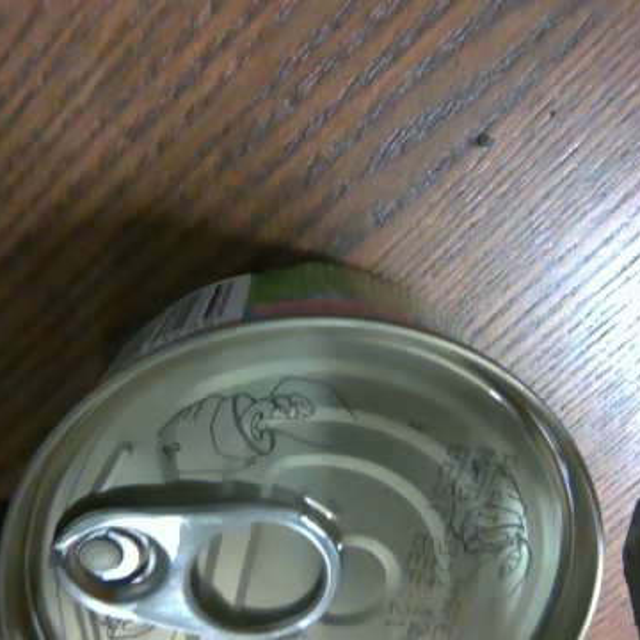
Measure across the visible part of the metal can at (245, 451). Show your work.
Physical span ~ 6.3 cm
Endpoints: (39, 451), (575, 451)
Span in pixels = 575 - 39 = 536 px
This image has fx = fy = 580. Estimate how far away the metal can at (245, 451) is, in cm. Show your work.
Distance = focal length * physical span / span in pixels = 580 * 6.3 / 536 = 6.8 cm
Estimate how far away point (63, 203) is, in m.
0.090
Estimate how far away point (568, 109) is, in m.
0.091
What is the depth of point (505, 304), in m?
0.099
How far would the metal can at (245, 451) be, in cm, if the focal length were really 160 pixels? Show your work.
Distance = focal length * physical span / span in pixels = 160 * 6.3 / 536 = 1.9 cm
